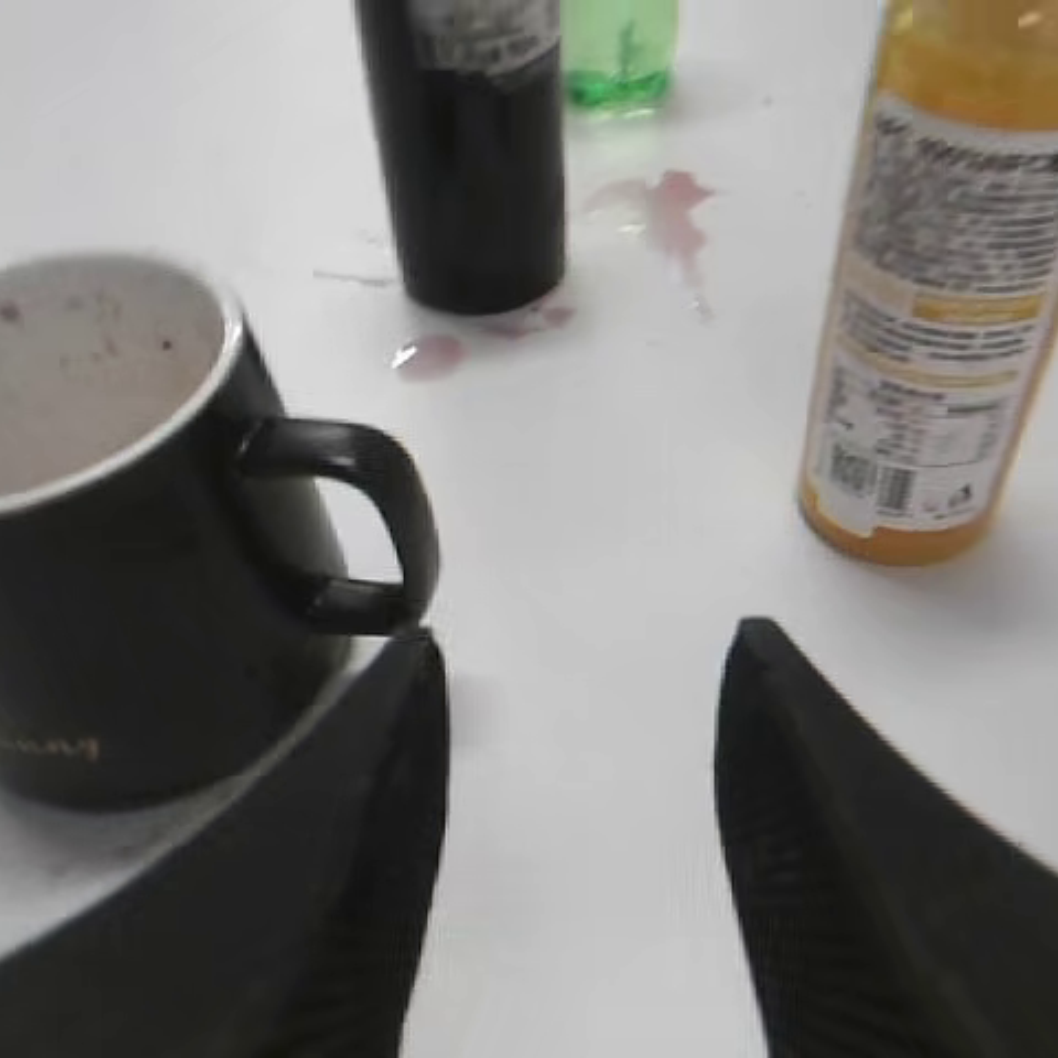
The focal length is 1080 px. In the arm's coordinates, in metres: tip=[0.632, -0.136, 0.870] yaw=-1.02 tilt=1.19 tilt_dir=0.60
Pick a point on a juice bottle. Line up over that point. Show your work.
Juice bottle: at (975, 265)
Where the gripper would land: (656, 1034)
Gap right in the image ≈ 0.075 m
Gap up in the image ≈ 0.108 m
Image right, in the arm's axes = (cos(yaw), sin(yaw)) = (cos(-1.02), sin(-1.02)) = (0.523, -0.852)
Image up, in the arm's axes = (-sin(yaw), cos(yaw)) = (0.852, 0.523)
Move = gap right × image right + gap up × image up = 0.075 × (0.523, -0.852) + 0.108 × (0.852, 0.523) = (0.131, -0.007) m
Goal = tip + move = (0.632, -0.136) + (0.131, -0.007) = (0.763, -0.143) m
Length of the move = √(0.131² + (-0.007)²) = 0.131 m
Already lined up (within 0.02 m)? 0.131 ≥ 0.02, so no
